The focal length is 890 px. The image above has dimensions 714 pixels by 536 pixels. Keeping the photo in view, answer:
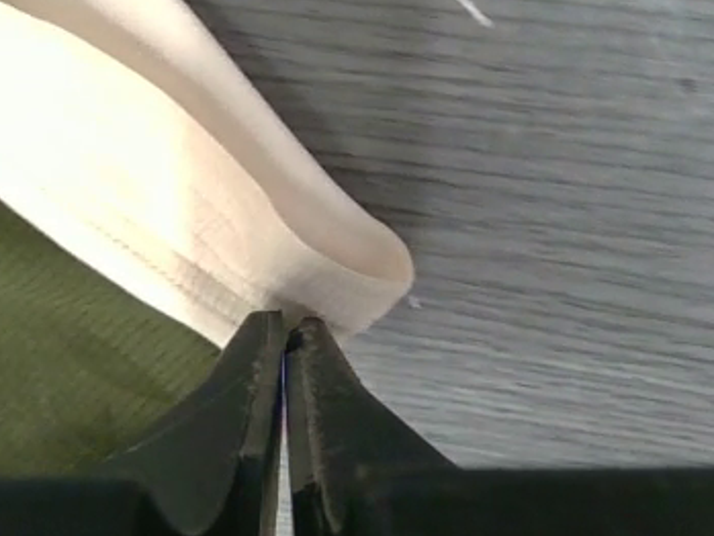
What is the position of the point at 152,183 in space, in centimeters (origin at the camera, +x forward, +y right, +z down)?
(13.6, -3.2, -1.3)

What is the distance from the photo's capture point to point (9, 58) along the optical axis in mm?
126

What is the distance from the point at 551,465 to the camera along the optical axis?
174mm

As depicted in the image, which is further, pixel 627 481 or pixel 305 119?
pixel 305 119

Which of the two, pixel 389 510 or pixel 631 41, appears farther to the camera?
pixel 631 41

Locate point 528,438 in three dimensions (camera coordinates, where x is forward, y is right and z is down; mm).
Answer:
(165, 31, 31)

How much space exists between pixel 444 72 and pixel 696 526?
10.2cm

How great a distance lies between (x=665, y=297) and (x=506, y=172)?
34 millimetres

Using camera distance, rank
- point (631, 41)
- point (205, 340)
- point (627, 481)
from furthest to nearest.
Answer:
point (205, 340) → point (631, 41) → point (627, 481)

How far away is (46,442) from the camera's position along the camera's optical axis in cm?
17.2

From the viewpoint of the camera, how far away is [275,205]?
138 mm

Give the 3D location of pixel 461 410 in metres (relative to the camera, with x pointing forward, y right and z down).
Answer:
(0.163, 0.019, 0.026)

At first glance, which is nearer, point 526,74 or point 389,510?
point 389,510

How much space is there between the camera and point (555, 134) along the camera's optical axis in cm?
13.3

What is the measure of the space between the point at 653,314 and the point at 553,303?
0.016 meters

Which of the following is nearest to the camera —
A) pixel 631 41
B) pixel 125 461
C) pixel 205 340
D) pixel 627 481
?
pixel 627 481

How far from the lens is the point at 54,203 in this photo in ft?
0.458

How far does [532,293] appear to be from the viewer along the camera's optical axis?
14.8cm

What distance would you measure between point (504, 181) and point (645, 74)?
2.5 cm

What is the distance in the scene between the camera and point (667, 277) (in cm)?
14.4

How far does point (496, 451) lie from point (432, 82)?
0.073 m

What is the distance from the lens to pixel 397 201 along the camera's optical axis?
0.141 metres

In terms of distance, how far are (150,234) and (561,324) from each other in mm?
70
